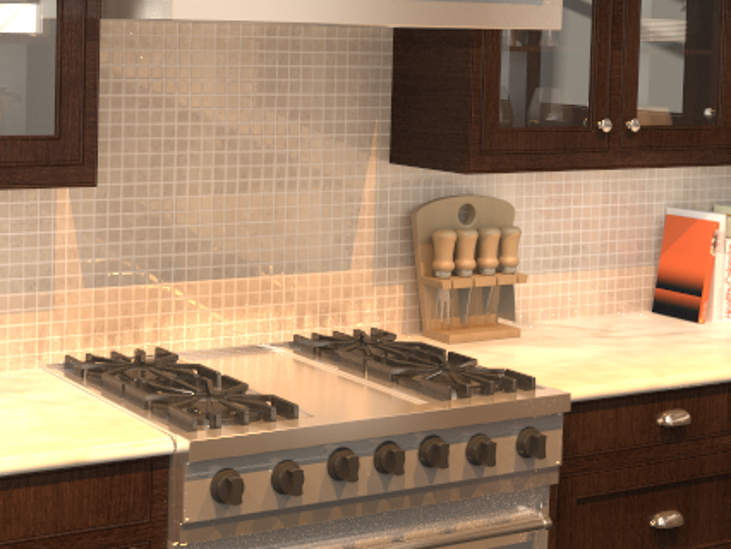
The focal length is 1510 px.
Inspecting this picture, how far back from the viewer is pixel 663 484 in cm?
357

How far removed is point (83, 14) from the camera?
9.53ft

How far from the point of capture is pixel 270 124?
3.54m

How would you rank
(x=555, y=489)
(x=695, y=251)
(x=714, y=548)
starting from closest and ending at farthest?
(x=555, y=489)
(x=714, y=548)
(x=695, y=251)

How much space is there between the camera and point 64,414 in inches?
115

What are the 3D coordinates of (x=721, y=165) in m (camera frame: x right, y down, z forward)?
(0.90, -0.28, 3.99)

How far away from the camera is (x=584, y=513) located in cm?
346

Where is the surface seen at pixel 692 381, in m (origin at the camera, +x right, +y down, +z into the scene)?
(0.72, 0.23, 3.55)

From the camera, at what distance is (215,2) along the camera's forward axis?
2.73m

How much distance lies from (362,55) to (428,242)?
0.49 metres

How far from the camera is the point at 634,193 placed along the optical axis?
4.24 meters

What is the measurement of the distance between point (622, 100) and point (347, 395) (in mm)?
1106

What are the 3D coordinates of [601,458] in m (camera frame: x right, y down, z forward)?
(0.51, 0.40, 3.45)

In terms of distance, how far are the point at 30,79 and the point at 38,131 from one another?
10 centimetres

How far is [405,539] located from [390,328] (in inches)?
31.3

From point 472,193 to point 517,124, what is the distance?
37cm

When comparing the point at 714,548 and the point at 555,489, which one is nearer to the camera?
the point at 555,489

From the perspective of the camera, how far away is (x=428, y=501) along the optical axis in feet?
10.2

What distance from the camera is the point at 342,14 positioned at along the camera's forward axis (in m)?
2.90

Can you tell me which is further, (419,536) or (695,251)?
(695,251)

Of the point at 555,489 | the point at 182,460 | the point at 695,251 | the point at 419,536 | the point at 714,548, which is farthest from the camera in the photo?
the point at 695,251

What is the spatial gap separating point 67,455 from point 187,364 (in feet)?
2.00

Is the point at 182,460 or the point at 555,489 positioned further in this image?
the point at 555,489
